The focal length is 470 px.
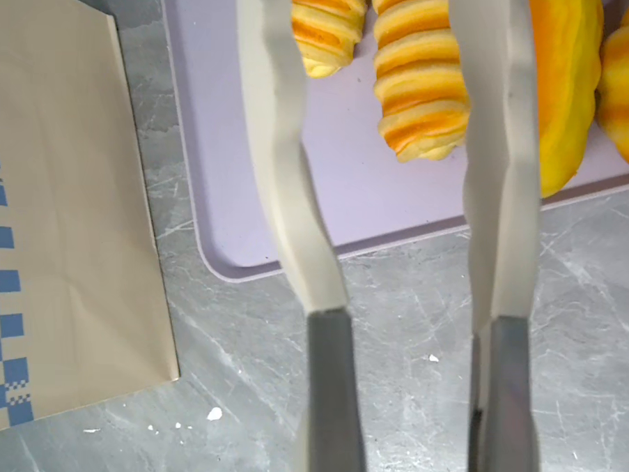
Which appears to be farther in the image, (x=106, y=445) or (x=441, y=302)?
(x=106, y=445)

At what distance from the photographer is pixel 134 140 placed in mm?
421

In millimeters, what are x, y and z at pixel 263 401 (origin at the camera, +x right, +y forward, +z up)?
(-34, 347, -112)

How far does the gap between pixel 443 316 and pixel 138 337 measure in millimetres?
220

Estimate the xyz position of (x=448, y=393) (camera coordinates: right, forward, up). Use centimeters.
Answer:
(8.5, 28.0, -9.3)

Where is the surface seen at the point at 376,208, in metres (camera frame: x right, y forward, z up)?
(0.043, 0.311, 0.017)

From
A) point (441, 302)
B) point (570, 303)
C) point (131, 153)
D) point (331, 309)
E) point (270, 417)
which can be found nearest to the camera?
point (331, 309)

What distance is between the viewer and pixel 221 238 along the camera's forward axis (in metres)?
0.371

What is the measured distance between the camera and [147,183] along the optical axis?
0.415 m

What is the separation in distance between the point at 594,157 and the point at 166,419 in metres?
0.355

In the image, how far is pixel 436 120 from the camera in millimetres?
259

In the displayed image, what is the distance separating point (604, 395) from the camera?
234 millimetres

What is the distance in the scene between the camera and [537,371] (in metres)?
0.254

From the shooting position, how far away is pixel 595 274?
242mm

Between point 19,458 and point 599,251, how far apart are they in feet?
1.654

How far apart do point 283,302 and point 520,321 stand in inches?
11.36

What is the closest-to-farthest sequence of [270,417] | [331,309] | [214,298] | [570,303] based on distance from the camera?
[331,309] < [570,303] < [270,417] < [214,298]

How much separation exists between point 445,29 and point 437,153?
0.203 ft

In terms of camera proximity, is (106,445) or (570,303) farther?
(106,445)

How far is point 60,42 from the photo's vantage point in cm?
39.2

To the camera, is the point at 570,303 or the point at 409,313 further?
the point at 409,313

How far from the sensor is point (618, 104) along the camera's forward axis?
0.698 feet

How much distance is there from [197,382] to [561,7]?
0.335 metres
